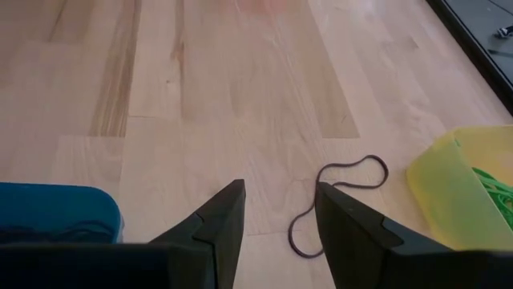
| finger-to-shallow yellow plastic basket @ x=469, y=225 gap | 201 millimetres |
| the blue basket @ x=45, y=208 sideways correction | 127 millimetres to the left |
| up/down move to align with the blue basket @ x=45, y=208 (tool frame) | 25 millimetres down |
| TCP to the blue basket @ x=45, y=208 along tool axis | 23 millimetres |
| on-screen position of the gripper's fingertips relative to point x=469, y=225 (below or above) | above |
